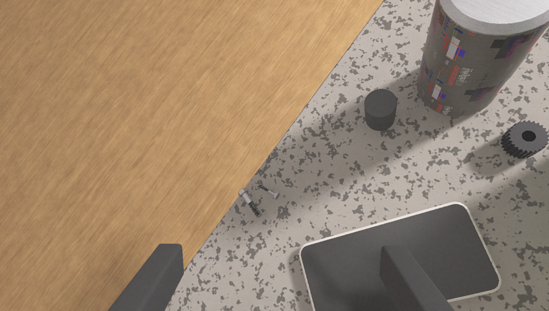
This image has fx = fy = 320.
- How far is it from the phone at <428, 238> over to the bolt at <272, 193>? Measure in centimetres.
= 13.9
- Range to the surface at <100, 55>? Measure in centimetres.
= 168.5
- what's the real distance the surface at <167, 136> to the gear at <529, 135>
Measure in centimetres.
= 133.7
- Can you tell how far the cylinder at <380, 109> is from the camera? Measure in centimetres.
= 27.0
